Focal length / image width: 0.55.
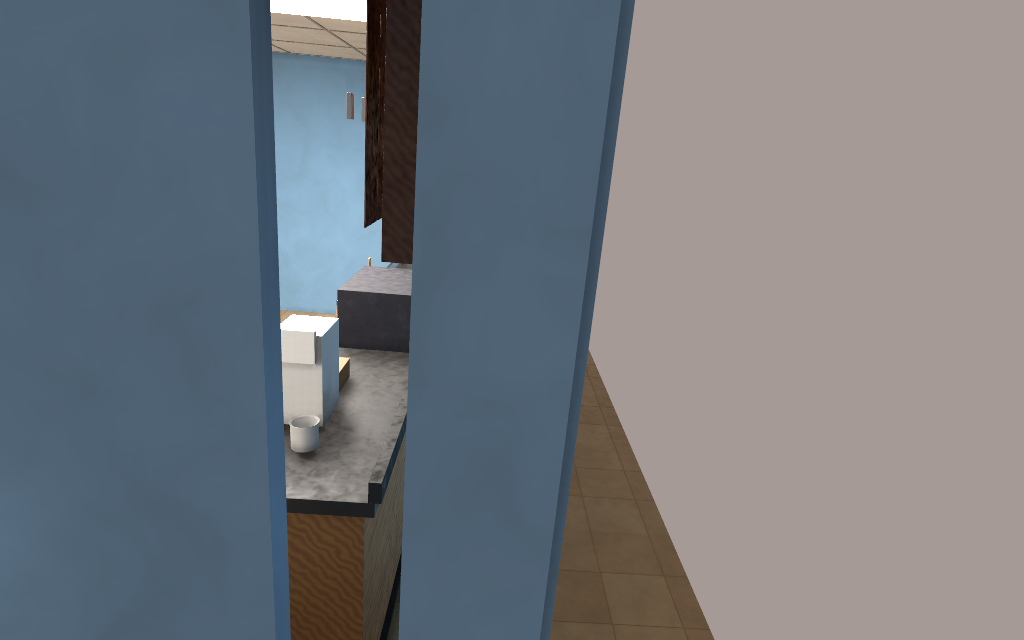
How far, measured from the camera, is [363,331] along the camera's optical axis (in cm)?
284.3

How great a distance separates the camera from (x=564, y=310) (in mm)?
1174

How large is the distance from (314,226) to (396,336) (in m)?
3.771

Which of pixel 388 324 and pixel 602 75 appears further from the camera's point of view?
pixel 388 324

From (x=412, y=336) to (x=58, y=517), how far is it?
925mm

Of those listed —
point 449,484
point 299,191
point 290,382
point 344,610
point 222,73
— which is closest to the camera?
point 222,73

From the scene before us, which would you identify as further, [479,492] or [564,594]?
[564,594]

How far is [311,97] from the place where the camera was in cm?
574.5

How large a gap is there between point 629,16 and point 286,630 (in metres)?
1.655

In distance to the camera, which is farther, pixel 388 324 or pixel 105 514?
pixel 388 324

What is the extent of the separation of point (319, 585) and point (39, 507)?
2.684 feet

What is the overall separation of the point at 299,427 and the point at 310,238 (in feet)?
15.102

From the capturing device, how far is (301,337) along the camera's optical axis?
77.39 inches

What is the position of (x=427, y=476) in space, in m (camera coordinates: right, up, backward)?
(-0.189, -0.351, -1.281)

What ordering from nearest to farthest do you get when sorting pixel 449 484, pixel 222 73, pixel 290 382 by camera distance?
pixel 222 73 < pixel 449 484 < pixel 290 382

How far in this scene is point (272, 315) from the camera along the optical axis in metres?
1.220

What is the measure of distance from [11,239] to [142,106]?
384 mm

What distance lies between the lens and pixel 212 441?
1.245 metres

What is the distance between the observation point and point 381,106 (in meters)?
1.771

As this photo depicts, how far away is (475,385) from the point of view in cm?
121.8

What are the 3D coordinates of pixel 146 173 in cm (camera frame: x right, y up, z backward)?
(-69.0, 27.7, -107.9)

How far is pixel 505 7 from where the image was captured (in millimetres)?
1009

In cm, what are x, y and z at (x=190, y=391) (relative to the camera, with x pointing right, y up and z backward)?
(-68.1, -15.1, -121.0)
